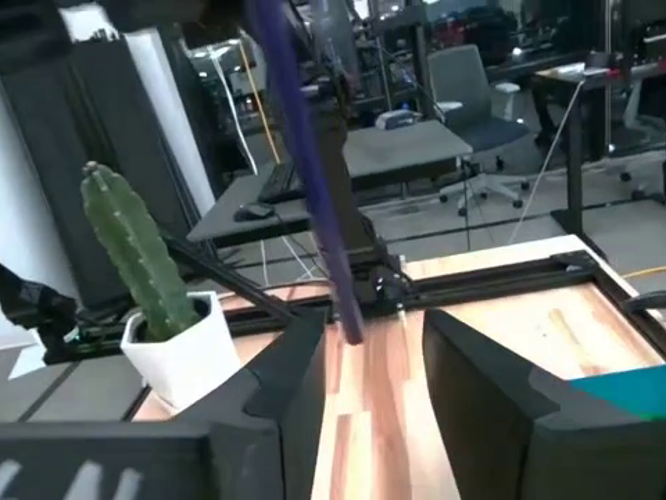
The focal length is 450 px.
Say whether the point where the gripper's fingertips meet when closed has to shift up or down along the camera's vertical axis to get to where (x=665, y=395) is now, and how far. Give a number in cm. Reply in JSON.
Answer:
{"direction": "down", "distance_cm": 12.9}

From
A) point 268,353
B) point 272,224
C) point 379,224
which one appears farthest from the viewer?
point 379,224

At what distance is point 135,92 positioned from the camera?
132.50 inches

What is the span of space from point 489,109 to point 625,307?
3.19 metres

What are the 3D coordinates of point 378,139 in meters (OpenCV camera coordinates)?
(0.149, -0.363, 1.486)

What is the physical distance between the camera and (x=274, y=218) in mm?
1227

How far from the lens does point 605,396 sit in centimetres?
45.9

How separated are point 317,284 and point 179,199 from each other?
2900 millimetres

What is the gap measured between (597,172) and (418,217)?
152.8 centimetres

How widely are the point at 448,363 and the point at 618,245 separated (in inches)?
117.19

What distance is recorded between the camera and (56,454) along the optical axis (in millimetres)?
35

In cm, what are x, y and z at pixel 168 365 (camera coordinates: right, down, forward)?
(-21.6, 15.2, 59.3)

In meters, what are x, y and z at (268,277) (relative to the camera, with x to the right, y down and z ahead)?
(-0.430, 0.181, 3.029)

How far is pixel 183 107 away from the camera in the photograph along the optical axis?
366.3cm

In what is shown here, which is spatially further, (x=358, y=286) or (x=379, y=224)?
(x=379, y=224)

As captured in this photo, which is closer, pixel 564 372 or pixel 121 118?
pixel 564 372

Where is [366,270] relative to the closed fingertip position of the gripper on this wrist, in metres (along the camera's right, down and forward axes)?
(0.046, 0.015, 0.658)

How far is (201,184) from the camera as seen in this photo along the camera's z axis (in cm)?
375.5

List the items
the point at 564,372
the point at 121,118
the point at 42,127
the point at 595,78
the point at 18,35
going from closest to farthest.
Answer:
the point at 18,35 < the point at 564,372 < the point at 595,78 < the point at 42,127 < the point at 121,118

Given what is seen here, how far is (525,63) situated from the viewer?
3.30 m

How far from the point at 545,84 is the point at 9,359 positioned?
151.66 inches

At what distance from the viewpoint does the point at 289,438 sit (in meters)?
0.06

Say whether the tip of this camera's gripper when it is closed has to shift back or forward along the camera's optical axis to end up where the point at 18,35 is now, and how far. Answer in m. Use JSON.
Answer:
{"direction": "forward", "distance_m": 0.041}

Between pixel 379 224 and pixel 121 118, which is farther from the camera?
pixel 379 224

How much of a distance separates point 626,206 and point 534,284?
2823 millimetres

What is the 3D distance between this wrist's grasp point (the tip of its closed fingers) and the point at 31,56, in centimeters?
14.8

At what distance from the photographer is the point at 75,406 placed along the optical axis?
2.30m
